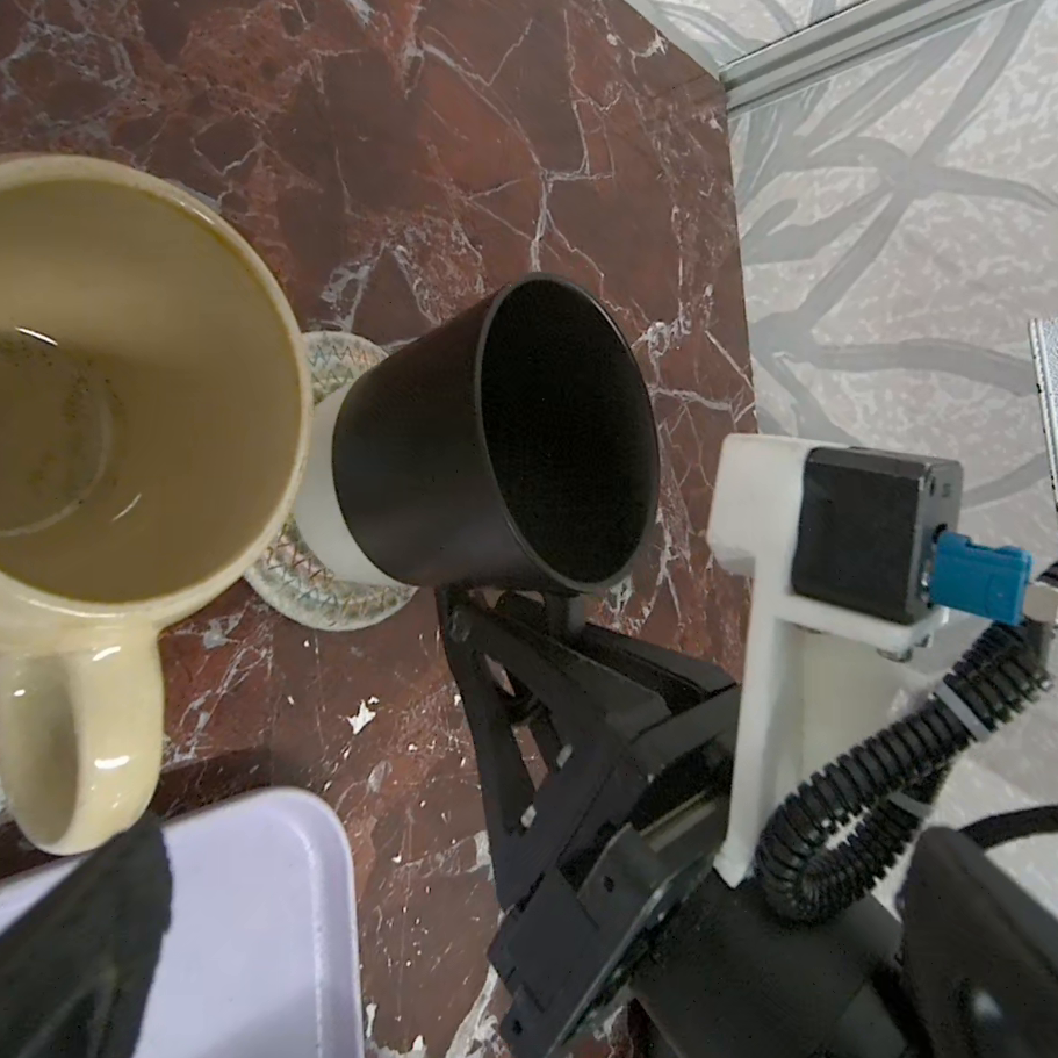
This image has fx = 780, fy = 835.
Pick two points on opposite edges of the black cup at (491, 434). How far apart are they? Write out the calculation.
Actual size: about 10.6 cm
Opposite edges: (333, 434), (655, 434)
Size in pixels = 655 - 333 = 322 px
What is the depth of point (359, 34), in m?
0.344
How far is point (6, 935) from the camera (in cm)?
7.4
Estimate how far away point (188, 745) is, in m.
0.250
